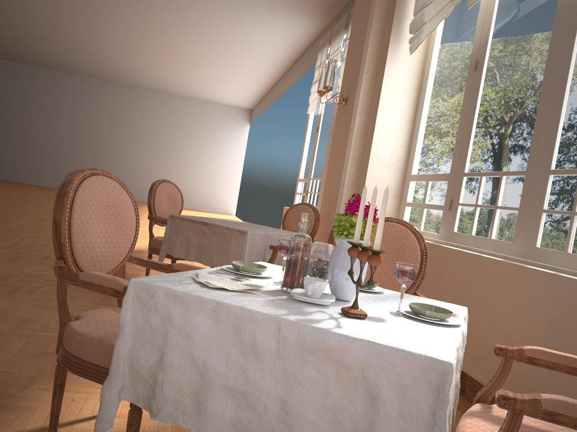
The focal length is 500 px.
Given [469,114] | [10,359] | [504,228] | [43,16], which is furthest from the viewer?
[43,16]

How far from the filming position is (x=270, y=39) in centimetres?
985

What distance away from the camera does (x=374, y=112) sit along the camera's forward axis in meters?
4.35

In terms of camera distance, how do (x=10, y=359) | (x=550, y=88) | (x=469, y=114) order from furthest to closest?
(x=469, y=114) → (x=550, y=88) → (x=10, y=359)

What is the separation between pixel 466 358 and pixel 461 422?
5.28ft

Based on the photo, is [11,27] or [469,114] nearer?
[469,114]

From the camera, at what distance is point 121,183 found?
190cm

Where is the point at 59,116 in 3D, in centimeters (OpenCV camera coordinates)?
(-790, -364, 1724)

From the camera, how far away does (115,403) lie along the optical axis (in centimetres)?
123

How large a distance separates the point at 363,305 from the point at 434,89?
3168 mm

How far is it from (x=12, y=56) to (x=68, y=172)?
4041 millimetres

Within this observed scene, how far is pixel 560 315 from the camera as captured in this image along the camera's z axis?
2.21 meters

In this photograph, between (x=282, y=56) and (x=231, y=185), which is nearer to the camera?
(x=282, y=56)

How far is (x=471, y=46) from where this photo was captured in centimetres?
362

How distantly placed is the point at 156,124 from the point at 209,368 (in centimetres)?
1779

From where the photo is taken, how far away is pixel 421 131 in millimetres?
4217

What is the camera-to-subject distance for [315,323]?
1.08 metres

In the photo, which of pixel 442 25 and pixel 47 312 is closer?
pixel 47 312

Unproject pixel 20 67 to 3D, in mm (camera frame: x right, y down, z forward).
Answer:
(-9067, -5239, 16874)

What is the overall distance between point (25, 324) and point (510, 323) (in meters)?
2.62

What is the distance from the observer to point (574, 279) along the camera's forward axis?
216cm

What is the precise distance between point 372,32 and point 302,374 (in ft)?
13.0

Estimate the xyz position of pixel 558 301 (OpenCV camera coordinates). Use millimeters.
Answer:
(1207, 357, 2232)
